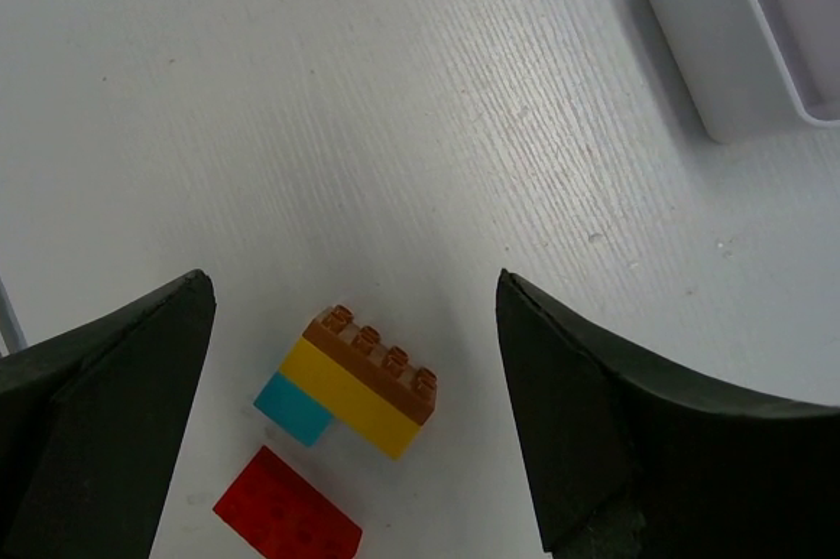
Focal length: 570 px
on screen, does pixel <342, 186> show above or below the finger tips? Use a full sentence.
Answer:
Pixel <342, 186> appears above the finger tips in the photo.
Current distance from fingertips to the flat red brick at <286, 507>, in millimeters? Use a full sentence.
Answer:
Distance from the claw tips to the flat red brick at <286, 507> is estimated at 164 mm.
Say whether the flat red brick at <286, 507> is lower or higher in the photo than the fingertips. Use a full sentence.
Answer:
The flat red brick at <286, 507> is lower in the photo.
